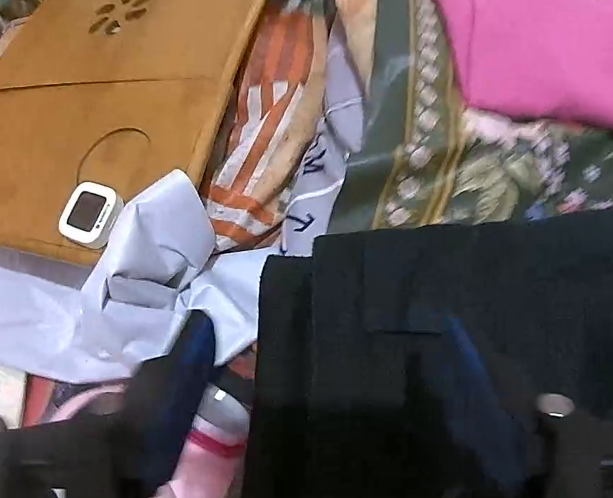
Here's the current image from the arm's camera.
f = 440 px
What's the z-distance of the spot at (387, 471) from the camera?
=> 14.1 centimetres
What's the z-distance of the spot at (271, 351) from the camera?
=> 17.1 centimetres
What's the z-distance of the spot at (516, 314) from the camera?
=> 15.7 centimetres
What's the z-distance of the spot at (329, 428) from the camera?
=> 15.0 centimetres
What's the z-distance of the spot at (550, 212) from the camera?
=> 23.6 centimetres
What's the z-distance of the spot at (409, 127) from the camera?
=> 25.1 centimetres
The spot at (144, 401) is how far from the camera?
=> 7.8 centimetres
